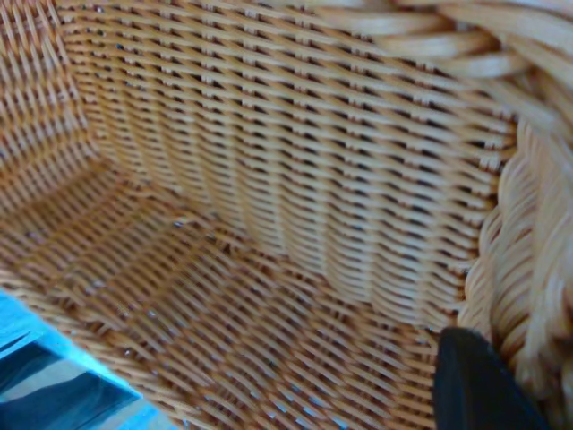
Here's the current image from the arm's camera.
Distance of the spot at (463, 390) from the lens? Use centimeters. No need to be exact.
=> The z-distance from the camera to the spot at (463, 390) is 10 cm.
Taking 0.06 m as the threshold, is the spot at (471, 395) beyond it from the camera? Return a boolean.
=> True
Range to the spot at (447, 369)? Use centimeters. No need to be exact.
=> From where the picture was taken, the spot at (447, 369) is about 11 cm away.
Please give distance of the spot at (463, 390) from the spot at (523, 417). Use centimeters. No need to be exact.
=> Between the spot at (463, 390) and the spot at (523, 417), the distance is 1 cm.
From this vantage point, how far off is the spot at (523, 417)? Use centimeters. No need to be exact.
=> Seen from the camera, the spot at (523, 417) lies at a depth of 9 cm.
